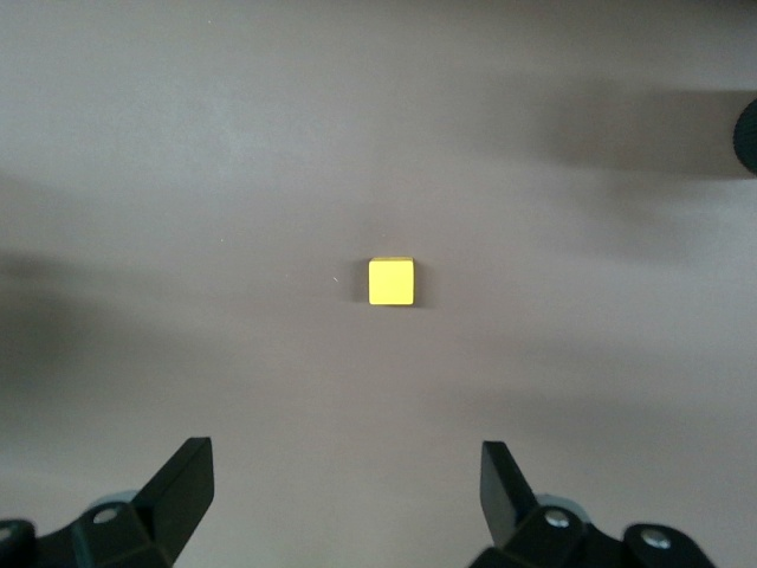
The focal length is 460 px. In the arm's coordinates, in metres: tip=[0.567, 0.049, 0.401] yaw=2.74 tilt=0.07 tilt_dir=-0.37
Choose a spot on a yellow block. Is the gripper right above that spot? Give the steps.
Yellow block: pixel (393, 284)
Where the gripper would land: (390, 301)
Offset right in the image ≈ 0.003 m
Offset up in the image ≈ 0.019 m
Image right, in the arm's axes = (cos(yaw), sin(yaw)) = (cos(2.74), sin(2.74)) = (-0.920, 0.391)
Image up, in the arm's axes = (-sin(yaw), cos(yaw)) = (-0.391, -0.920)
Move = offset right · image right + offset up · image up = 0.003 · (-0.920, 0.391) + 0.019 · (-0.391, -0.920) = (-0.010, -0.016) m
Goal = tip + move = (0.567, 0.049) + (-0.010, -0.016) = (0.557, 0.033) m
Length of the move = √((-0.010)² + (-0.016)²) = 0.019 m
Lined up (within 0.02 m)? 0.019 < 0.02, so yes
